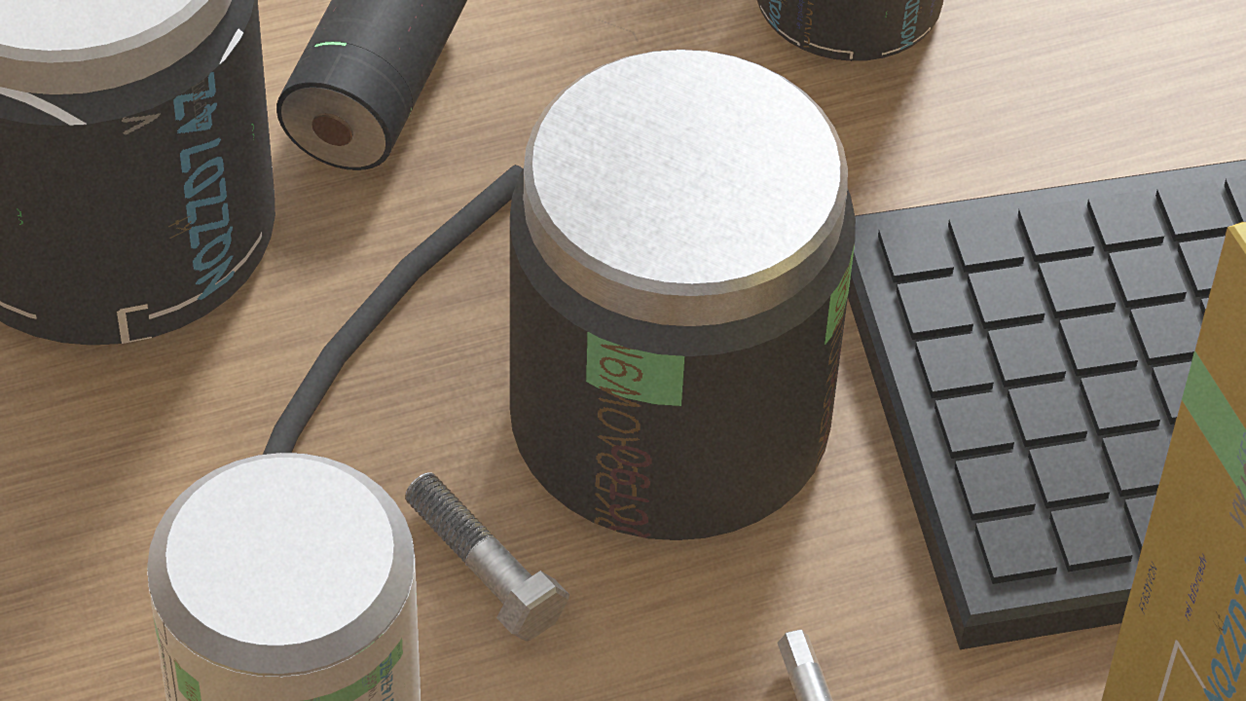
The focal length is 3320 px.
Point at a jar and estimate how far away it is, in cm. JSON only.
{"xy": [677, 293], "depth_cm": 74.6}
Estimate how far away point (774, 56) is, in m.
0.925
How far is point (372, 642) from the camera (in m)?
0.651
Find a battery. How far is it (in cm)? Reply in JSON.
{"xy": [363, 77], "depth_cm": 87.3}
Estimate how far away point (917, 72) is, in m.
0.923
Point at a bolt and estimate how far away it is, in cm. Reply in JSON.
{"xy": [490, 560], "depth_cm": 80.4}
